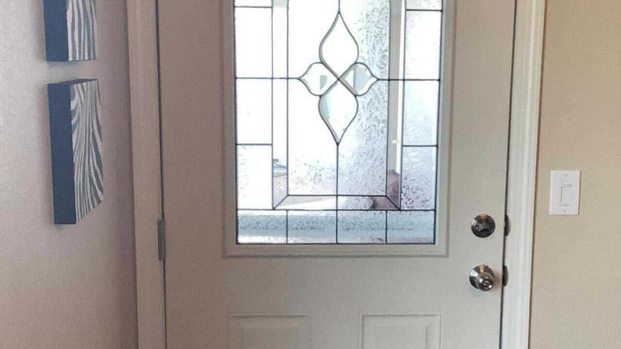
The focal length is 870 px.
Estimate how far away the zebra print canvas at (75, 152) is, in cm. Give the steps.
Edge pixels: (71, 81), (77, 223)
Actual span ~ 28.1 cm
Span in the image = sqrt((77 - 71)**2 + (223 - 81)**2) = 142 px
Distance from the camera = focal length * actual span / span in the image = 870 * 28.1 / 142 = 172.2 cm
